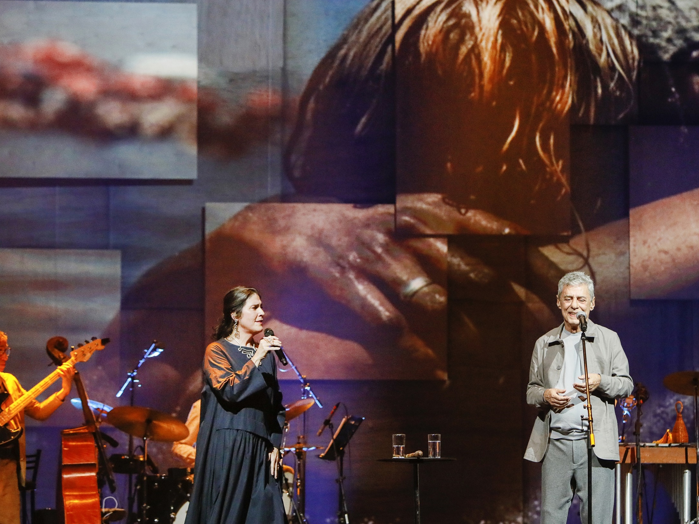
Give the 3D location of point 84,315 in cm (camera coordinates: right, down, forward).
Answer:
(-188, 38, 1699)

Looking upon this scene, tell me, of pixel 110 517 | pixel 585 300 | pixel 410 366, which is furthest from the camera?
pixel 410 366

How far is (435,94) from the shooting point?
17294 millimetres

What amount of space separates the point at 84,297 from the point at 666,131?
4.36m

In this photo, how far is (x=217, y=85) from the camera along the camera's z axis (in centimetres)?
1732

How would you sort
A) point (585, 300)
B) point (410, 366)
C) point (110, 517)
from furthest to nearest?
1. point (410, 366)
2. point (110, 517)
3. point (585, 300)

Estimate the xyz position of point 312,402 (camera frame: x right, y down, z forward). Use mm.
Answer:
(-221, 850, 14475)

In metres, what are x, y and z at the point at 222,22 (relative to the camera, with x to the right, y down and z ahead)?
(-0.92, -1.73, 17.38)

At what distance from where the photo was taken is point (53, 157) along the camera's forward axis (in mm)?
17129

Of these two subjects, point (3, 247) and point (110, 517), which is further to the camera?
point (3, 247)

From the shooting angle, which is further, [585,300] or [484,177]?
[484,177]

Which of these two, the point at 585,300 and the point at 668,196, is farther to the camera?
the point at 668,196

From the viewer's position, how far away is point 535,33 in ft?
57.0

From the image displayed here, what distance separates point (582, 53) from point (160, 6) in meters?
3.08

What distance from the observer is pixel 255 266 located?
17.1 metres

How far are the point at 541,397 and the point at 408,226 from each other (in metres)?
6.73

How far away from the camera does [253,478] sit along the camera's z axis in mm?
9931

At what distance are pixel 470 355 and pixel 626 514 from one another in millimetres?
2051

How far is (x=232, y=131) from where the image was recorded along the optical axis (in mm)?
17300

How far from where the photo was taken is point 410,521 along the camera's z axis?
16906 millimetres

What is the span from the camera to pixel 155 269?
56.2 ft

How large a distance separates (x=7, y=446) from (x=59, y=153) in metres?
4.24

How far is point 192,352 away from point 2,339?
3.54 m
